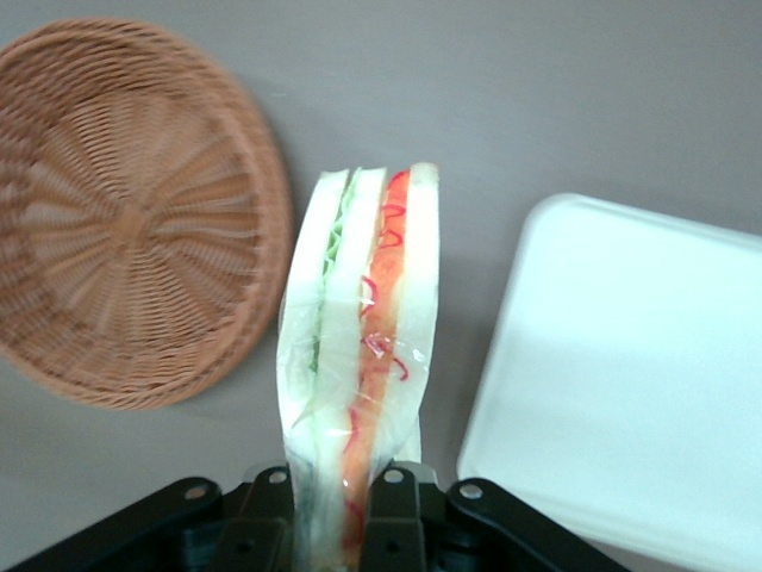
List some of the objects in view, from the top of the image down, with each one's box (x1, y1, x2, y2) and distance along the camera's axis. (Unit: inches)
1. brown wicker basket: [0, 19, 293, 409]; 15.2 in
2. white plastic tray: [458, 195, 762, 571]; 14.7 in

